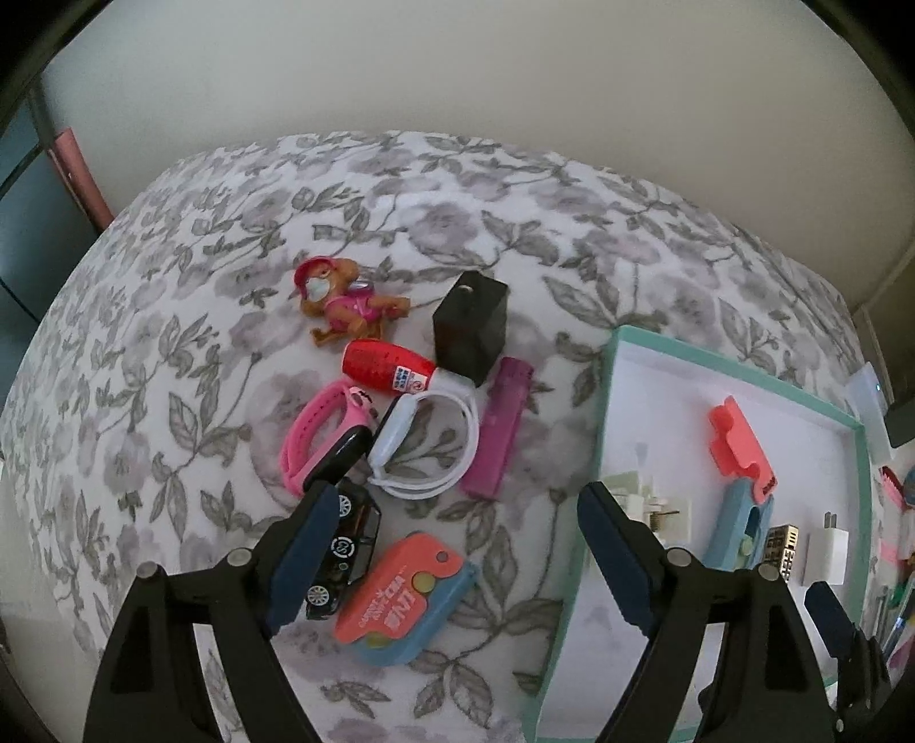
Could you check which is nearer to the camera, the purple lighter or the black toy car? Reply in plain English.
Closer: the black toy car
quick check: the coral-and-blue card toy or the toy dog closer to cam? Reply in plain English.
It's the coral-and-blue card toy.
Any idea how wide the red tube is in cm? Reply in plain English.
About 2.8 cm, judging by the image.
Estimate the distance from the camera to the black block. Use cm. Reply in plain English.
That's 16.4 cm.
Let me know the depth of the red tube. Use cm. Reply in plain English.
Roughly 18.6 cm.
